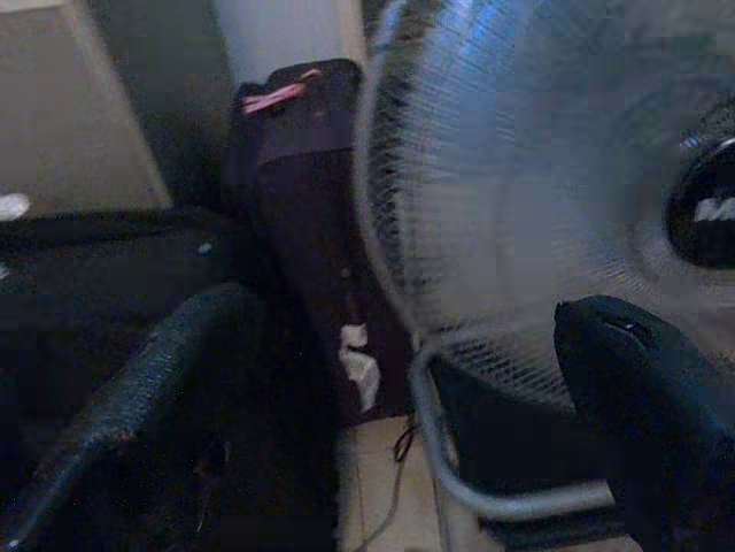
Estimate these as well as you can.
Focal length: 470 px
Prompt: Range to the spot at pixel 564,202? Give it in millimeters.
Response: 301 mm.

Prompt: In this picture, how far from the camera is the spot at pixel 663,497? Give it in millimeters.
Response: The camera is 67 mm from the spot at pixel 663,497.

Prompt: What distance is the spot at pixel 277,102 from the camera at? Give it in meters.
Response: Depth: 0.721 m.

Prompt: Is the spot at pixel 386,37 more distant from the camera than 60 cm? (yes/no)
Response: no

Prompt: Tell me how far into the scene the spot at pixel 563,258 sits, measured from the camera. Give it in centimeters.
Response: It's roughly 32.3 cm from the lens.

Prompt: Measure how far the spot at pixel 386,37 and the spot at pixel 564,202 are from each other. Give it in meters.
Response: They're about 0.150 m apart.

